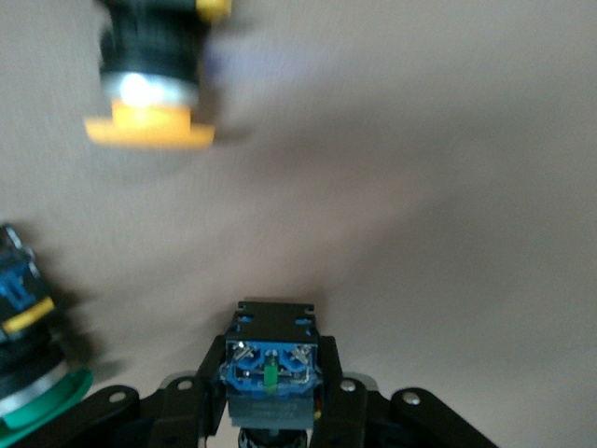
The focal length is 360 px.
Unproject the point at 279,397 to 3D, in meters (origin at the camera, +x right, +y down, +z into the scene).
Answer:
(-0.008, 0.062, 0.130)

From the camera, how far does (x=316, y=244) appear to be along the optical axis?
0.153m

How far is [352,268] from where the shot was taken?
15.6cm

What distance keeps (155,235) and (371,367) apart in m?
0.115

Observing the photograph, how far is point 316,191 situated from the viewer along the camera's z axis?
0.480 feet

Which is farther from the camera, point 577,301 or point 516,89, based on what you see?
point 577,301

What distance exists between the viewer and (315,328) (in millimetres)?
141

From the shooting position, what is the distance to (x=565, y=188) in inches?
5.89

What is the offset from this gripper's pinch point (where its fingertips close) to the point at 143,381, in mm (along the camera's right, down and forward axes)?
(-63, 14, 5)

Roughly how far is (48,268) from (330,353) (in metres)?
0.123

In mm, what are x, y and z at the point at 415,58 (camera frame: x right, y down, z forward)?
(43, -62, 134)

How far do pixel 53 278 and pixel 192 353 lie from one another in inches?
2.66

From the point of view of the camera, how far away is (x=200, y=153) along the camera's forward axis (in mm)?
141

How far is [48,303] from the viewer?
5.76 inches

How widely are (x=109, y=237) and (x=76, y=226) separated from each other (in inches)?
0.53

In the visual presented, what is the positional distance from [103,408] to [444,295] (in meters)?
0.137

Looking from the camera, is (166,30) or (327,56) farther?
(327,56)

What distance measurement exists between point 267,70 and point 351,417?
0.388ft

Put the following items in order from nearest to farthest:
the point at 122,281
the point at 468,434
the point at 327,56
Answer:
the point at 468,434
the point at 327,56
the point at 122,281

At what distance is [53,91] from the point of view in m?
0.132

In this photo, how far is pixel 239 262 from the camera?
154mm

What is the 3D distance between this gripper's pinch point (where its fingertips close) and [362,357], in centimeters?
4.0

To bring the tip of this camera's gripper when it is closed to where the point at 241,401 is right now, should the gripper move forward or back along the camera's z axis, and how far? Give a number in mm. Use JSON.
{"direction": "back", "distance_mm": 33}

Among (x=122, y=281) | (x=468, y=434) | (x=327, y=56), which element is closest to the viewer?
(x=468, y=434)

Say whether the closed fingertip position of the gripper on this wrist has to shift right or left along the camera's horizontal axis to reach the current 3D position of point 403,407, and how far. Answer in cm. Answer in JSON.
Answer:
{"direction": "right", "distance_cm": 4.1}

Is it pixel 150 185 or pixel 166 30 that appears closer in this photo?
pixel 166 30

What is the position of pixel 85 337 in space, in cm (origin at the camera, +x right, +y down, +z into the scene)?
(-9.7, 5.0, 16.1)
